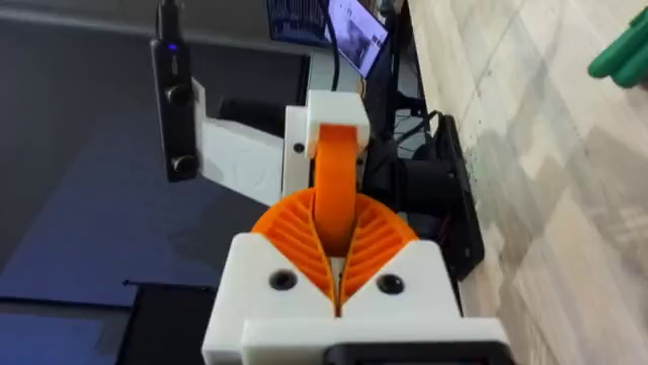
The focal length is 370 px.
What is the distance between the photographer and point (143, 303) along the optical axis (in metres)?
1.745

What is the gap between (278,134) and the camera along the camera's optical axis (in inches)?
13.56

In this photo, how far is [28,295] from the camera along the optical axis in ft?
6.528

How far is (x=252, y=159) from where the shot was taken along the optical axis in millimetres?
311

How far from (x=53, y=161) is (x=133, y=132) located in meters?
0.500

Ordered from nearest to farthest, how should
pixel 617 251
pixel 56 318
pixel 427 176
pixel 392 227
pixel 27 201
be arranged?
pixel 392 227 < pixel 617 251 < pixel 427 176 < pixel 56 318 < pixel 27 201

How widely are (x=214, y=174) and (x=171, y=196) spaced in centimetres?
218.6

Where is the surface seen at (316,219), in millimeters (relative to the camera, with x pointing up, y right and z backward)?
(-16, -5, -143)

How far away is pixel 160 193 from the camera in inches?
91.83

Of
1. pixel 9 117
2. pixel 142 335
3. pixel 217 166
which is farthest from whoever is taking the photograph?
pixel 9 117

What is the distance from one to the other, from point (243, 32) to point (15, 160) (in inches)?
70.51

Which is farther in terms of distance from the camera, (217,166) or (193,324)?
(193,324)

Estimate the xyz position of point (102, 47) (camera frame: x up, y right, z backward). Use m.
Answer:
(0.987, -1.712, -2.805)

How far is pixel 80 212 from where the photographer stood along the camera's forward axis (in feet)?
7.289

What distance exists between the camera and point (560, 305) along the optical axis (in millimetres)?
250

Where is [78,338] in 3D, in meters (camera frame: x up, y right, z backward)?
(-0.834, -1.295, -1.916)

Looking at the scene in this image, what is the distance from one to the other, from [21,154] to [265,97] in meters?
1.602

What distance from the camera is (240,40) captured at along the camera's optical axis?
3002 mm

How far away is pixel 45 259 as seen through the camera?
6.842 ft

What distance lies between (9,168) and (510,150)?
9.563 feet

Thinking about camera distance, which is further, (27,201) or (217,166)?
(27,201)

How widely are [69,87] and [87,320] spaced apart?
5.355 feet
